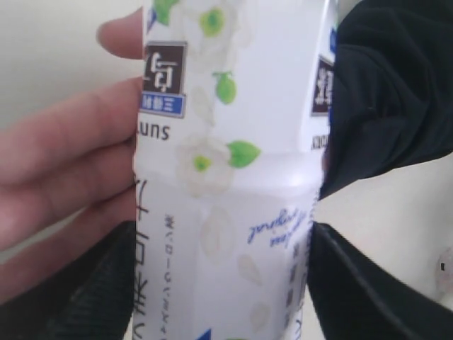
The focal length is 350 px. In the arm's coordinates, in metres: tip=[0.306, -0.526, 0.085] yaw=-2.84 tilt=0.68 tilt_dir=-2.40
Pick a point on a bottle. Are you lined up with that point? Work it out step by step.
Bottle: pixel (233, 125)
Spot straight below the gripper: (230, 247)
Gap right in the picture ≈ -0.020 m
Gap up in the picture ≈ 0.042 m
Picture right, in the arm's axes = (cos(yaw), sin(yaw)) = (cos(-2.84), sin(-2.84)) = (-0.955, -0.297)
Picture up, in the arm's axes = (-sin(yaw), cos(yaw)) = (0.297, -0.955)
Move = gap right * picture right + gap up * picture up = -0.020 * (-0.955, -0.297) + 0.042 * (0.297, -0.955) = (0.032, -0.034) m
Target = tip + move = (0.306, -0.526) + (0.032, -0.034) = (0.338, -0.560) m
Distance to move = sqrt(0.032^2 + (-0.034)^2) = 0.047 m
Lined up (within 0.02 m)? 0.047 >= 0.02, so no
